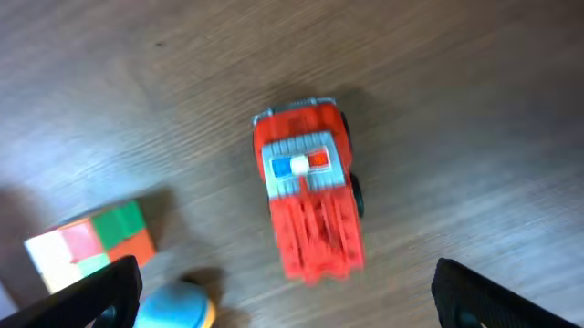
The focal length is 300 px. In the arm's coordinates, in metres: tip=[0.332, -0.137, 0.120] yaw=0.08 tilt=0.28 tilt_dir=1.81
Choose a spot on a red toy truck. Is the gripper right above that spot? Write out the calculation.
Red toy truck: pixel (310, 200)
Spot straight below the gripper: (294, 213)
Error right in the picture ≈ 0.008 m
Error up in the picture ≈ 0.006 m
Picture right, in the arm's axes = (cos(yaw), sin(yaw)) = (cos(0.08), sin(0.08)) = (0.997, 0.080)
Picture up, in the arm's axes = (-sin(yaw), cos(yaw)) = (-0.080, 0.997)
Move = error right × picture right + error up × picture up = 0.008 × (0.997, 0.080) + 0.006 × (-0.080, 0.997) = (0.007, 0.007) m
New position = tip + move = (0.332, -0.137) + (0.007, 0.007) = (0.339, -0.130) m
Distance to move = √(0.007² + 0.007²) = 0.010 m
Lined up (within 0.02 m)? 0.010 < 0.02, so yes
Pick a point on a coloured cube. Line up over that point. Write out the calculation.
Coloured cube: pixel (91, 241)
Spot straight below the gripper: (294, 213)
Error right in the picture ≈ -0.133 m
Error up in the picture ≈ -0.032 m
Picture right, in the arm's axes = (cos(yaw), sin(yaw)) = (cos(0.08), sin(0.08)) = (0.997, 0.080)
Picture up, in the arm's axes = (-sin(yaw), cos(yaw)) = (-0.080, 0.997)
Move = error right × picture right + error up × picture up = -0.133 × (0.997, 0.080) + (-0.032) × (-0.080, 0.997) = (-0.130, -0.043) m
New position = tip + move = (0.332, -0.137) + (-0.130, -0.043) = (0.202, -0.180) m
Distance to move = √((-0.130)² + (-0.043)²) = 0.137 m
Lined up before moving (within 0.02 m)? 0.137 ≥ 0.02, so no
